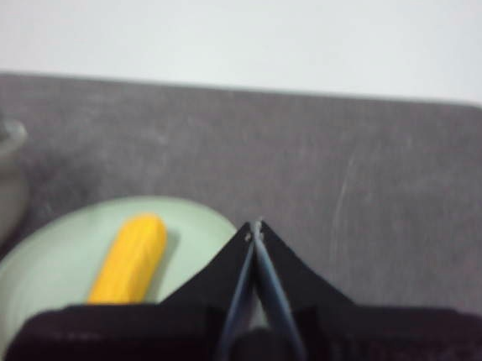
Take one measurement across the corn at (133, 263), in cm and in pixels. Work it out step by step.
Actual size: about 4.1 cm
Opposite edges: (108, 252), (153, 273)
Size in the image = sqrt((153 - 108)^2 + (273 - 252)^2) = 50 px
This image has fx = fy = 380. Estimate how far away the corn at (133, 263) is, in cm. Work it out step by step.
Distance = focal length * actual size / size in the image = 380 * 4.1 / 50 = 31.2 cm
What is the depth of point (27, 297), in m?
0.303
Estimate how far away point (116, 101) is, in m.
0.717
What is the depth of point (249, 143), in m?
0.573
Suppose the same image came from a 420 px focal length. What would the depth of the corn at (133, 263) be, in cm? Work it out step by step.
Distance = focal length * actual size / size in the image = 420 * 4.1 / 50 = 34.4 cm
